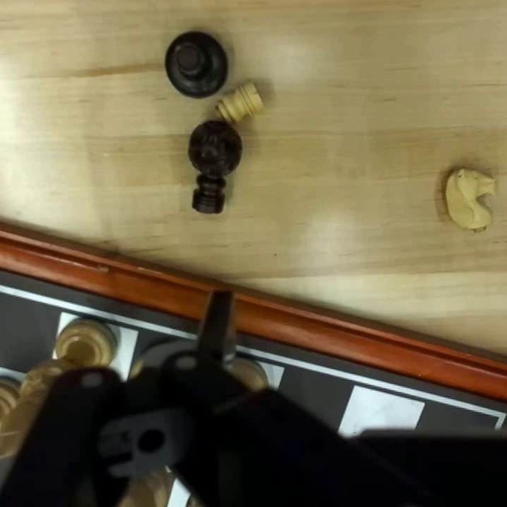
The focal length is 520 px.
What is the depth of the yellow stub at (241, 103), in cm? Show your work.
Physical size ≈ 2.2 cm
Edges: (219, 116), (259, 93)
Size in pixels = √((259 - 219)² + (116 - 93)²) = 46 px
Depth = focal length · physical size / size in pixels = 520 · 2.2 / 46 = 24.9 cm
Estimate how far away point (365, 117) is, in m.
0.264
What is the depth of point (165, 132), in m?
0.263
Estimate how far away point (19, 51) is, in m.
0.252
